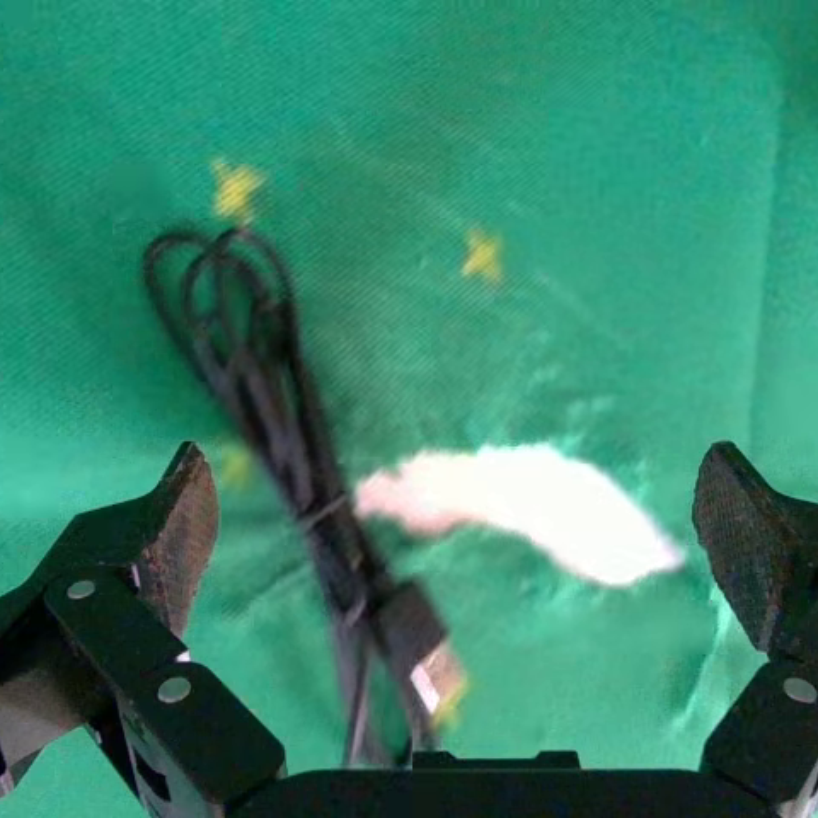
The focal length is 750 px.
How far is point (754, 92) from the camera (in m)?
0.224
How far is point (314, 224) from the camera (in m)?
0.192
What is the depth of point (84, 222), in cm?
17.7
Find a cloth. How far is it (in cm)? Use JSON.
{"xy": [518, 508], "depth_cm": 21.3}
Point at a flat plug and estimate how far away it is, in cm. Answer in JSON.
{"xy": [299, 462], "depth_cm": 19.5}
